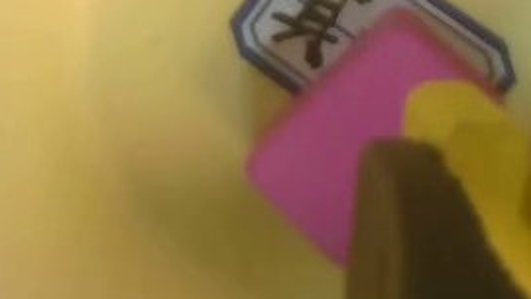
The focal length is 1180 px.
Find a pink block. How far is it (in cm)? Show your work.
Pixel: (327, 134)
Edge pixels: (288, 220), (427, 31)
Size in pixels = √((427 - 288)² + (220 - 31)²) = 235 px
True size ≈ 3.3 cm
Depth = focal length · true size / size in pixels = 1180 · 3.3 / 235 = 16.6 cm
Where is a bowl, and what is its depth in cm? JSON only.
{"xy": [50, 71], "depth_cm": 18.3}
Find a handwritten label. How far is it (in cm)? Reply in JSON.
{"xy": [315, 4], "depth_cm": 17.9}
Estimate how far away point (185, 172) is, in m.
0.189
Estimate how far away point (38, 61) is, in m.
0.180
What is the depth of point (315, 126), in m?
0.169
